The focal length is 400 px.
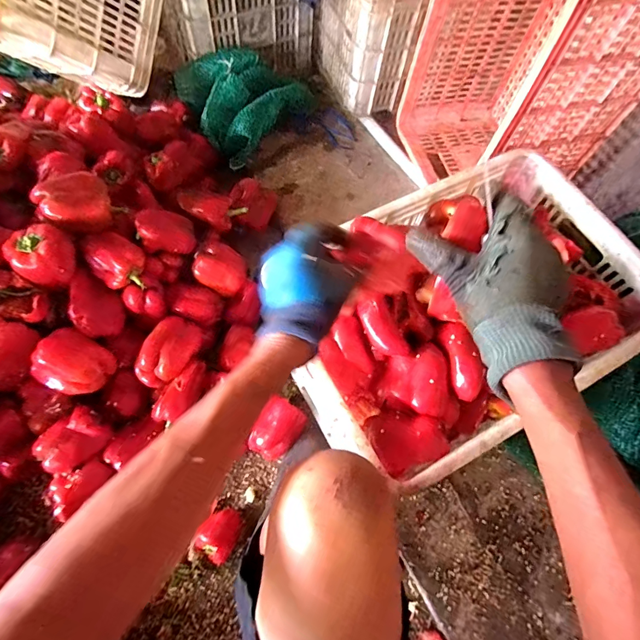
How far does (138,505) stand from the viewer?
0.871 ft

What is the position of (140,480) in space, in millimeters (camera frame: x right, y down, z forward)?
(-126, 113, 277)

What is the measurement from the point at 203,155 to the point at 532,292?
0.865m

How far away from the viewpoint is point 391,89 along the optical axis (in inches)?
39.90

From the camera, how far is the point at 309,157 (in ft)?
3.394

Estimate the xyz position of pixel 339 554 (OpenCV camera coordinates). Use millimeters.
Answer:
(13, 152, 257)

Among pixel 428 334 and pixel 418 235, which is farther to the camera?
pixel 428 334

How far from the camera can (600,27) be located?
57.1 centimetres

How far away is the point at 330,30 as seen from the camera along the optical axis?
1.018 meters

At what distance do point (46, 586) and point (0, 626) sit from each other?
24mm

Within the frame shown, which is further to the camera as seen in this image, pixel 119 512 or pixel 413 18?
pixel 413 18

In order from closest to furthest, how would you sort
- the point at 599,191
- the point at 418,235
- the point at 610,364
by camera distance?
the point at 418,235
the point at 610,364
the point at 599,191

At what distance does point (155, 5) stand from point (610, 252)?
1.025 meters

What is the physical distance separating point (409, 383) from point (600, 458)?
258 mm

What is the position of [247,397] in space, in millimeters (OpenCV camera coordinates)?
(-60, 64, 326)

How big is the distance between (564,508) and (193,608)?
66.5cm

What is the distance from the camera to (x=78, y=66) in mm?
824

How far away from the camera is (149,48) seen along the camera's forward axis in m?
0.880

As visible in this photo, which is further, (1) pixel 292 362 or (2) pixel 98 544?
(1) pixel 292 362

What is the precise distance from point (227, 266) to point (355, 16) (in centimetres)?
61.6

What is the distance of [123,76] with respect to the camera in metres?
0.872

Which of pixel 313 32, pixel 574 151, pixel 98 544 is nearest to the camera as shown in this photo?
pixel 98 544

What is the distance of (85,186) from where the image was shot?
27.22 inches
